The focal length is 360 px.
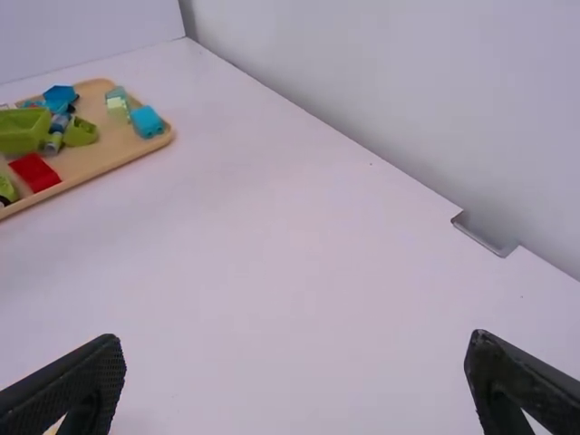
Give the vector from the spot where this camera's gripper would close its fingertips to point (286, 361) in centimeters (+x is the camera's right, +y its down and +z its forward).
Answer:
(-0.4, 7.6, 18.8)

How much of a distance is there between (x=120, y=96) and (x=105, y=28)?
26.8cm

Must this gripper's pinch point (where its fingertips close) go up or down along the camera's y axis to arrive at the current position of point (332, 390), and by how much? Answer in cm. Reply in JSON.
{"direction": "down", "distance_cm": 9.2}

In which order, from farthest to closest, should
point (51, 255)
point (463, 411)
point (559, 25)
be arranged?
1. point (51, 255)
2. point (559, 25)
3. point (463, 411)

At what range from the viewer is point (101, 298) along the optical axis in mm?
327

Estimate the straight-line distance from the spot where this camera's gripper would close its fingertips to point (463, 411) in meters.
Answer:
0.227

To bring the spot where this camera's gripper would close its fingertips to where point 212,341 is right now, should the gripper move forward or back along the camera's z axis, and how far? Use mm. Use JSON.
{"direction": "forward", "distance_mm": 201}

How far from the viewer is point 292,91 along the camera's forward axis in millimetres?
604

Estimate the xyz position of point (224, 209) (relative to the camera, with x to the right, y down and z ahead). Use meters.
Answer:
(-0.076, -0.014, 0.406)

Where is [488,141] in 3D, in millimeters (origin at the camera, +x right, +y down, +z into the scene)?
(206, -83, 369)

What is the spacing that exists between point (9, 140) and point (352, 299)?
18.18 inches

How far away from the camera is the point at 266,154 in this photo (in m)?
0.479

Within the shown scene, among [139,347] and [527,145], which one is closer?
[139,347]

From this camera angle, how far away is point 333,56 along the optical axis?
1.621 ft

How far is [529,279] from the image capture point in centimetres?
33.5

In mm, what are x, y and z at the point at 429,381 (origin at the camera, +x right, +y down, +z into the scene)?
(106, 123, 270)

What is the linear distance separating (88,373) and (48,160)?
0.492m

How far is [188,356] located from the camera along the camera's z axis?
28.7 cm

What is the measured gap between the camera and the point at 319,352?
11.32 inches

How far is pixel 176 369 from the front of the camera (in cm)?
28.0

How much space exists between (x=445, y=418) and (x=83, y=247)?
36.6 centimetres

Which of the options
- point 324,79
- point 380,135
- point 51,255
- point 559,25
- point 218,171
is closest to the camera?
point 559,25

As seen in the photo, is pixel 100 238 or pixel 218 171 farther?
pixel 218 171

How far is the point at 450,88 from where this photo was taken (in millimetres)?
376

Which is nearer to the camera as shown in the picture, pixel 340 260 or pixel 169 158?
pixel 340 260

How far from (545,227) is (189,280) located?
360mm

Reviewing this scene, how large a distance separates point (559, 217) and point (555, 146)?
7.2cm
